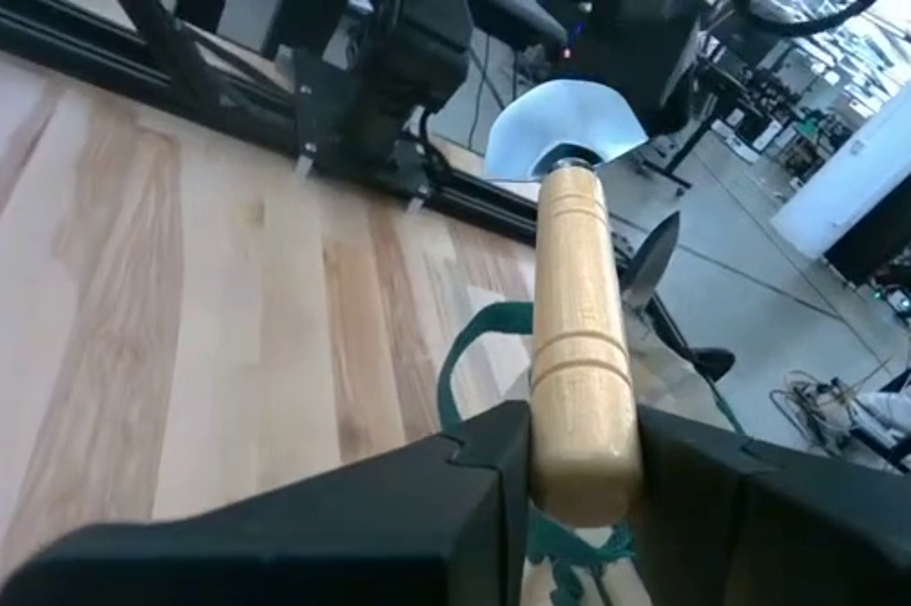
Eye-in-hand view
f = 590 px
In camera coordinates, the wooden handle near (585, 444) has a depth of 3 in.
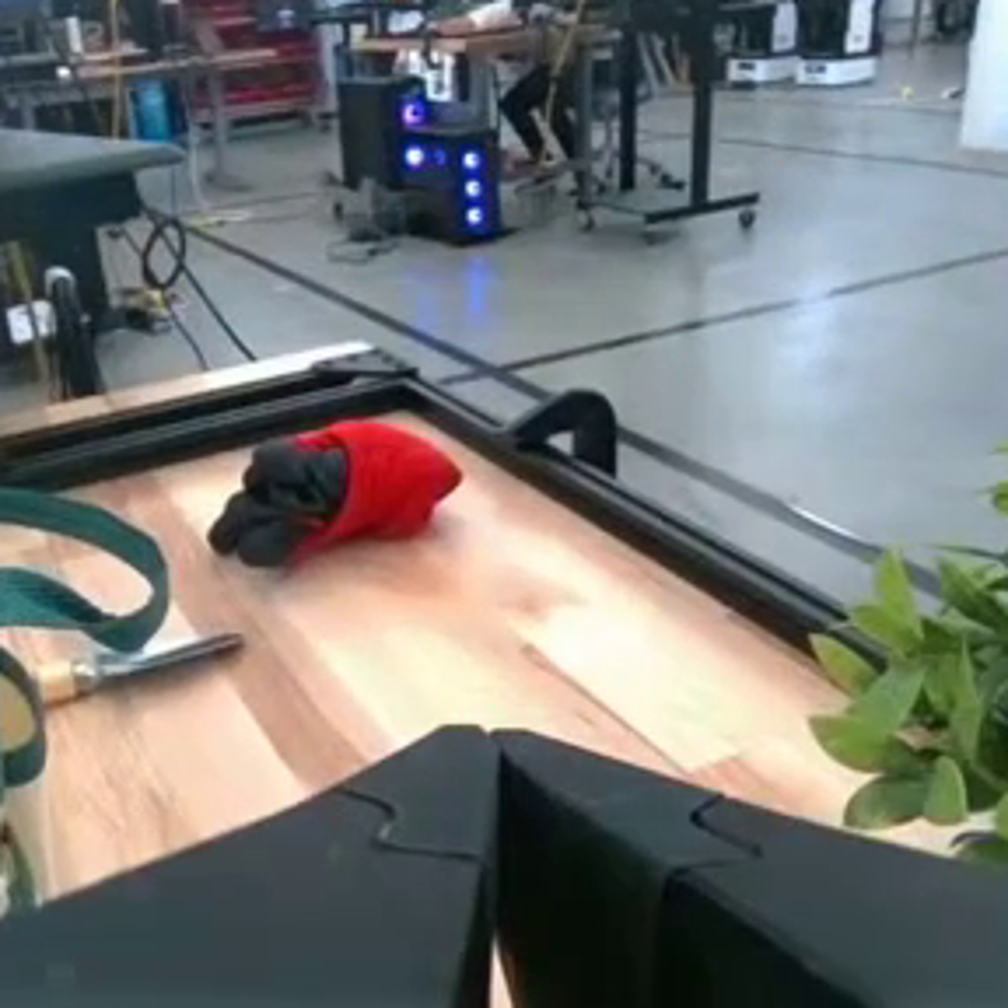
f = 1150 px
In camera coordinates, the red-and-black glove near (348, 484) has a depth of 24 in.
